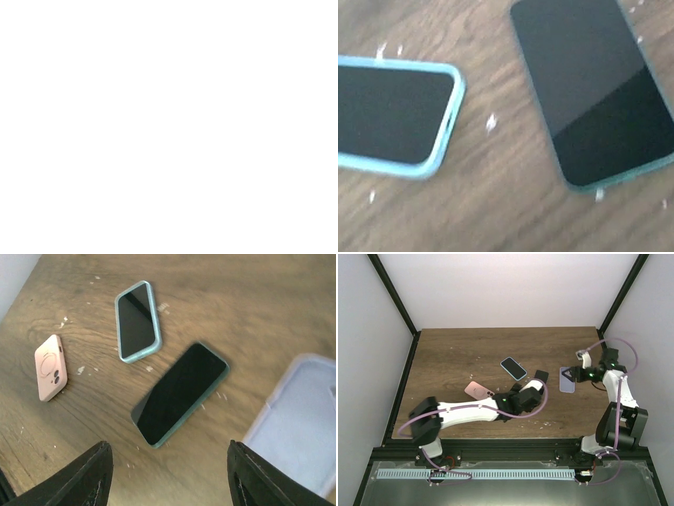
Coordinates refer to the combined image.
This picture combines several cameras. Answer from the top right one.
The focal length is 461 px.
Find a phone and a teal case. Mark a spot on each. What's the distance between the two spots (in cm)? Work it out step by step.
Phone: at (596, 95), depth ≈ 27.5 cm
Teal case: at (358, 116), depth ≈ 30.5 cm
Offset in the image plane ≈ 15.6 cm
Depth offset = 30.5 − 27.5 = 3.0 cm
Distance = √(offset in the image plane² + depth offset²) = √(15.6² + 3.0²) = 15.9 cm
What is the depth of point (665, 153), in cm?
25.0
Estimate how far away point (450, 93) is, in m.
0.29
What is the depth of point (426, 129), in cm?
28.7
